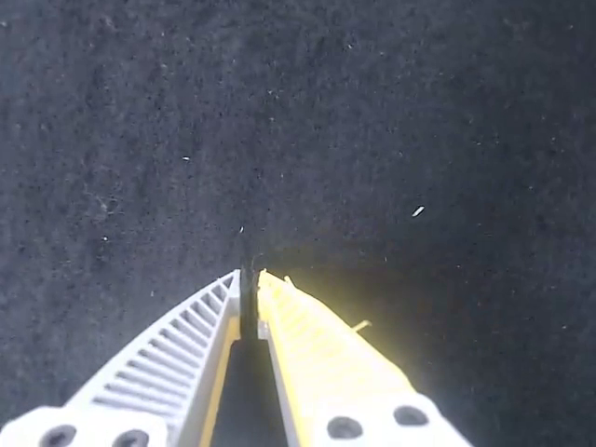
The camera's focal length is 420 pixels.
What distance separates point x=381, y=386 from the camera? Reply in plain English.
The range from the camera to point x=381, y=386 is 8.2 centimeters.

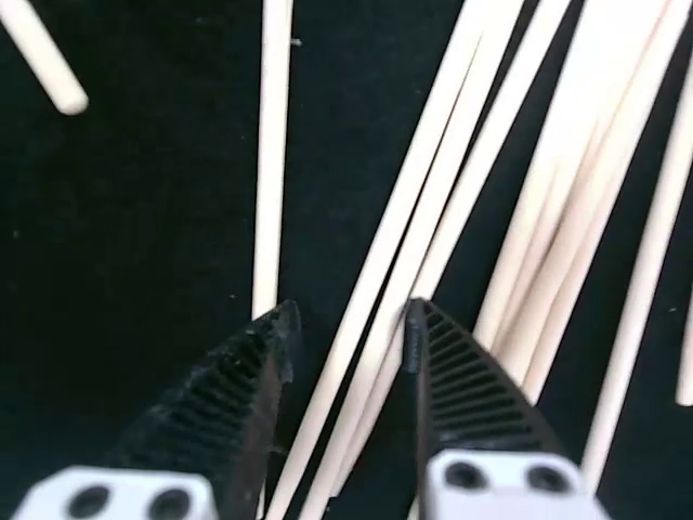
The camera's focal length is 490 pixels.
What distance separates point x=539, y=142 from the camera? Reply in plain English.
The range from the camera to point x=539, y=142 is 12.1 centimeters.

